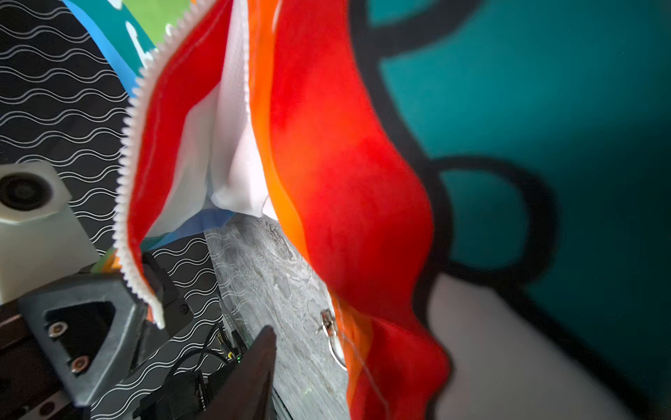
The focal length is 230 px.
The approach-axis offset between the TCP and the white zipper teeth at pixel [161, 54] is 3.1 cm.
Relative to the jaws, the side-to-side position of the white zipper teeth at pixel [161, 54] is 5.3 cm to the left.
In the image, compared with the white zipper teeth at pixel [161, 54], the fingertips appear lower.
